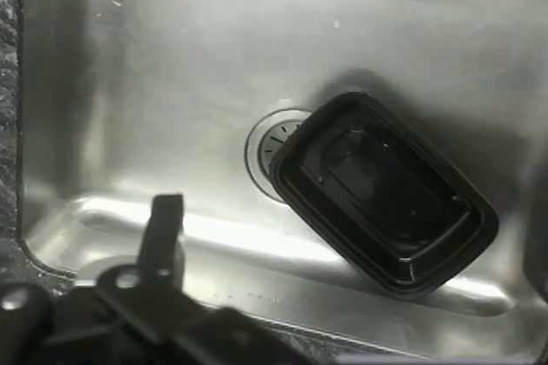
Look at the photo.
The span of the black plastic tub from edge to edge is 5.7 in.
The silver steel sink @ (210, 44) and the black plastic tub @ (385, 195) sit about 10.1 in from each other.
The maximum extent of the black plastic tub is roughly 8.9 in.
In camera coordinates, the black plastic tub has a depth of 27.7 in.
